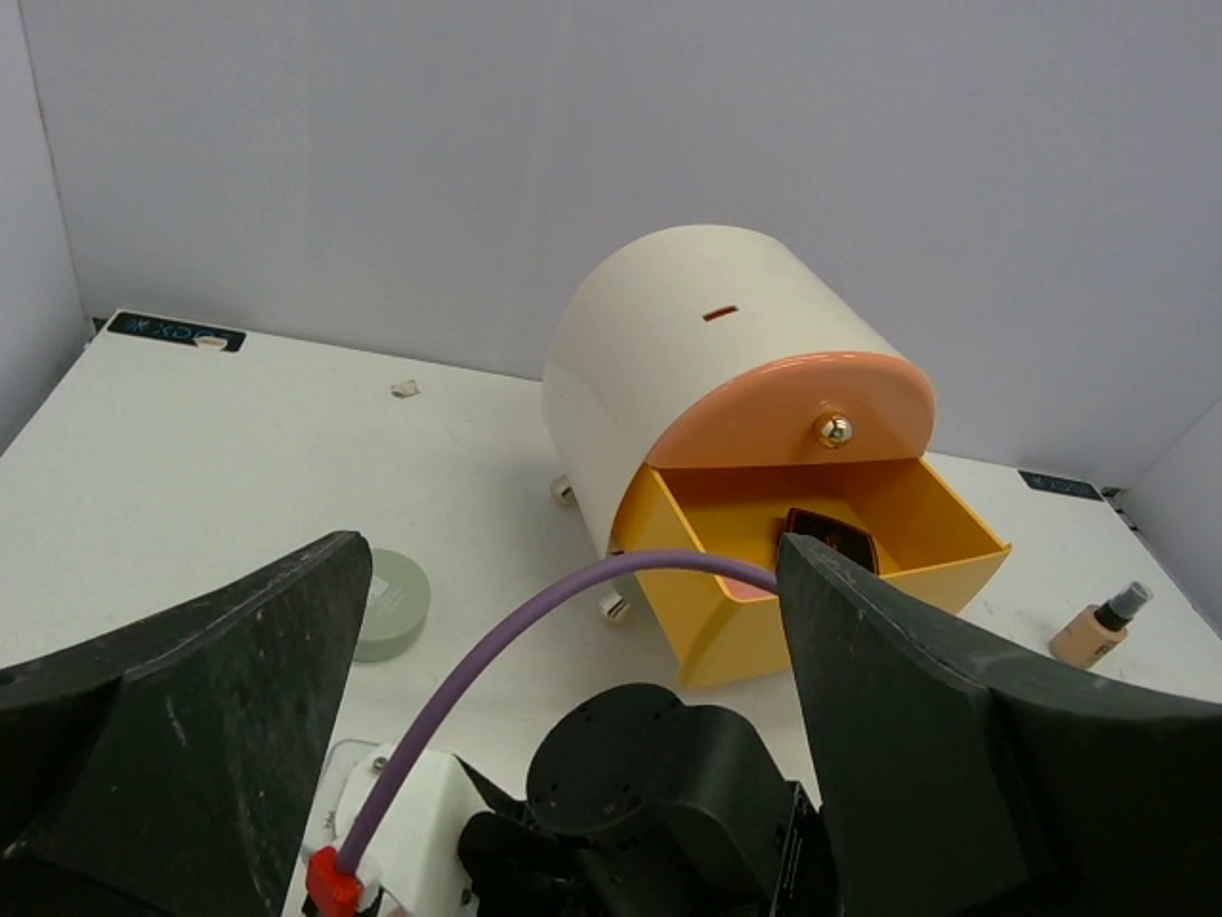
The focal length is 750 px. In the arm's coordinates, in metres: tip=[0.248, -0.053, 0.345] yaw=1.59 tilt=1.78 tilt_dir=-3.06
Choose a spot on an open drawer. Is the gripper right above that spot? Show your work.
Open drawer: pixel (726, 631)
Where the gripper would land: (443, 893)
Offset right in the image ≈ 0.124 m
Offset up in the image ≈ 0.149 m
Image right, in the arm's axes = (cos(yaw), sin(yaw)) = (cos(1.59), sin(1.59)) = (-0.019, 1.000)
Image up, in the arm's axes = (-sin(yaw), cos(yaw)) = (-1.000, -0.019)
Move = offset right * image right + offset up * image up = 0.124 * (-0.019, 1.000) + 0.149 * (-1.000, -0.019) = (-0.151, 0.121) m
Goal = tip + move = (0.248, -0.053) + (-0.151, 0.121) = (0.097, 0.068) m
Length of the move = sqrt((-0.151)^2 + 0.121^2) = 0.193 m
Lined up (within 0.02 m)? 0.193 >= 0.02, so no
